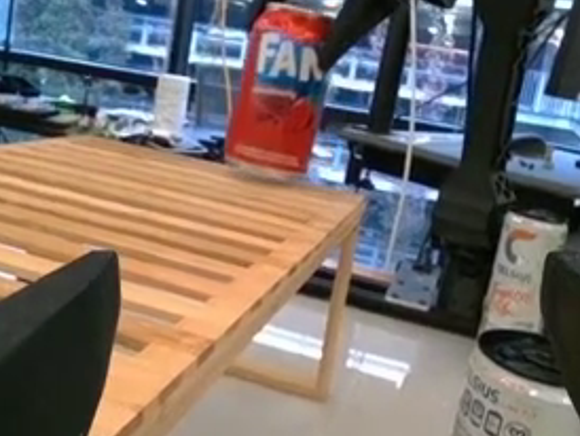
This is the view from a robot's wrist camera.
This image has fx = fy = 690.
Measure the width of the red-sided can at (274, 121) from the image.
60 millimetres
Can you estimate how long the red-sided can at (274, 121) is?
118 millimetres
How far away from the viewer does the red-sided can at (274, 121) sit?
496 millimetres
